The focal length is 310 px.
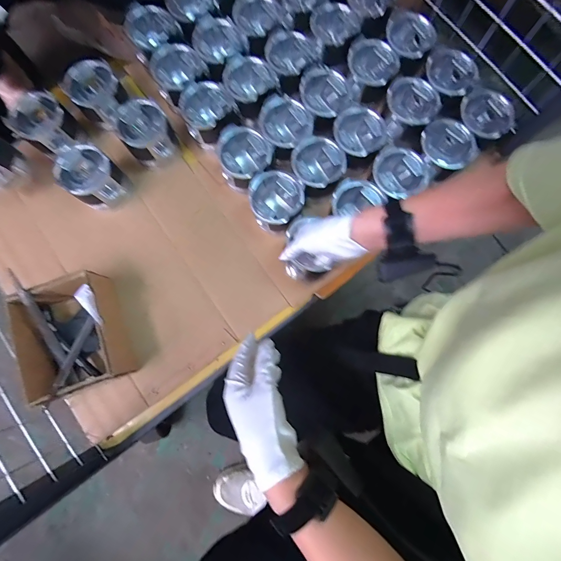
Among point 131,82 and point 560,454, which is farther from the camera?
point 131,82

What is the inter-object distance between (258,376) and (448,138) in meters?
0.567

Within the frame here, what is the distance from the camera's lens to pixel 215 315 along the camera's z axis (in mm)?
623

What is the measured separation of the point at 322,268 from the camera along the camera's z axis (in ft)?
1.698

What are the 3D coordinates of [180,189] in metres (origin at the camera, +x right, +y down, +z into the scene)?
(-0.208, -0.190, 0.649)

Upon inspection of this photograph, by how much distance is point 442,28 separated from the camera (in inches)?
23.81

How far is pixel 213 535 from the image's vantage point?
70.7 centimetres

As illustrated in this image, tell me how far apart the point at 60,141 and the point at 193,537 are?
90.2 centimetres

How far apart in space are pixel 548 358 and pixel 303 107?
0.572 metres

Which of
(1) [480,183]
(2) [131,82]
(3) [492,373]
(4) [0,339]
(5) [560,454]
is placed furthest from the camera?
(2) [131,82]

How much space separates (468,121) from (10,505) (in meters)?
0.928

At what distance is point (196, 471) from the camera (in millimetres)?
736

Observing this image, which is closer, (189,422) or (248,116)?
(248,116)

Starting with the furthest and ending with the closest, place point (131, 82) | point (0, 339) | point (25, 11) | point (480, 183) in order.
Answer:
1. point (25, 11)
2. point (131, 82)
3. point (0, 339)
4. point (480, 183)

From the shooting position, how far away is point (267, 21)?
644mm

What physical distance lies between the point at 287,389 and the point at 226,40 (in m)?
0.693

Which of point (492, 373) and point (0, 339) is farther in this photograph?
point (0, 339)

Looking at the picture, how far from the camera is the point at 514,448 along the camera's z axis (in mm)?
196

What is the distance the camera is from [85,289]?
515 mm

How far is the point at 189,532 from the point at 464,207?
86.8 centimetres

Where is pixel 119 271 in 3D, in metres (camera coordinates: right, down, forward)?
(-0.321, -0.017, 0.620)

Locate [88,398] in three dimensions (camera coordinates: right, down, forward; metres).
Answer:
(-0.369, 0.227, 0.600)

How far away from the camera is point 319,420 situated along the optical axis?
0.472 meters
